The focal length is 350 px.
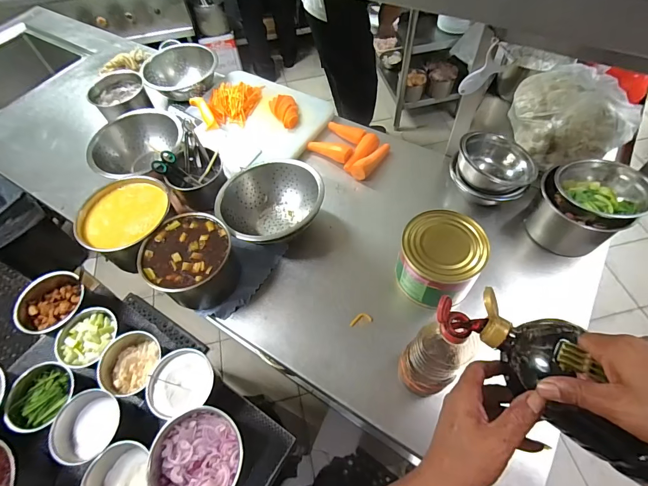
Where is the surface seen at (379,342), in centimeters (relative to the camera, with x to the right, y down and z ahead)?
(10.8, 19.2, 68.0)

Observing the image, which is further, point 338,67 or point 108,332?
point 338,67

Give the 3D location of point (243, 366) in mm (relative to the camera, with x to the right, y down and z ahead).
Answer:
(-332, 512, 1453)

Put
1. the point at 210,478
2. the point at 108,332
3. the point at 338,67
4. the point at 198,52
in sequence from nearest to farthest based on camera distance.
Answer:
the point at 210,478
the point at 108,332
the point at 198,52
the point at 338,67

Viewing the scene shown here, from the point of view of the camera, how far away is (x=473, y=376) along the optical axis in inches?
14.30

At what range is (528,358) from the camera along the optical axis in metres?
0.350

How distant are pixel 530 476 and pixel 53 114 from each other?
1560 mm

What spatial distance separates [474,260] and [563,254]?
0.277 m

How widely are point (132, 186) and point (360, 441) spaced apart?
46.15 inches

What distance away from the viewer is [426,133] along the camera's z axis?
2226mm

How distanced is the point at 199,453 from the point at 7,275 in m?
1.799

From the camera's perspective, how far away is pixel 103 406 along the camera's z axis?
0.709 meters

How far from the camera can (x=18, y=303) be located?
29.81 inches

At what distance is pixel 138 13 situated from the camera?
2.012 meters

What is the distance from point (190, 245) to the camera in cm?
68.8

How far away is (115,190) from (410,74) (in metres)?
1.747

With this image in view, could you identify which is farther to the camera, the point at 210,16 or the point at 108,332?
the point at 210,16

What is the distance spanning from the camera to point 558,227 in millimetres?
725

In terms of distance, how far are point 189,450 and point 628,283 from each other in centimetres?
188.0

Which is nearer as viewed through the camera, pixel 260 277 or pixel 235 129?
pixel 260 277

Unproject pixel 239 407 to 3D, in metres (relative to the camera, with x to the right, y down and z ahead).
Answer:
(-0.168, 0.324, 0.694)

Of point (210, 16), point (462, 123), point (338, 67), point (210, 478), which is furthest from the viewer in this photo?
point (210, 16)

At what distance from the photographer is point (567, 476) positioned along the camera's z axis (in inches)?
47.41
